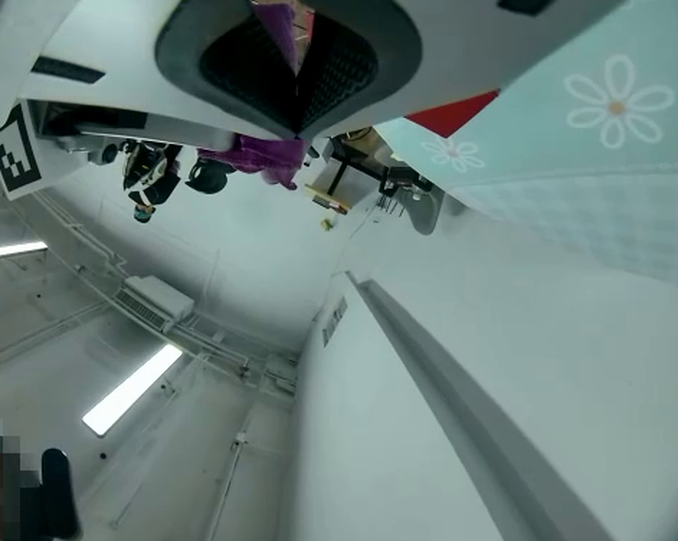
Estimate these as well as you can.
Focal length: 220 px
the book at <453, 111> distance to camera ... 0.27 m
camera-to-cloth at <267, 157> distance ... 0.12 m
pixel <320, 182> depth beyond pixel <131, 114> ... 2.60 m
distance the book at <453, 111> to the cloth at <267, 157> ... 0.32 m
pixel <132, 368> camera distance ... 1.71 m
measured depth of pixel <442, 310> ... 1.19 m
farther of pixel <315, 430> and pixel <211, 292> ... pixel <211, 292>
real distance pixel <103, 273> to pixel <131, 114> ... 3.83 m
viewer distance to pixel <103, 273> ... 2.08 m
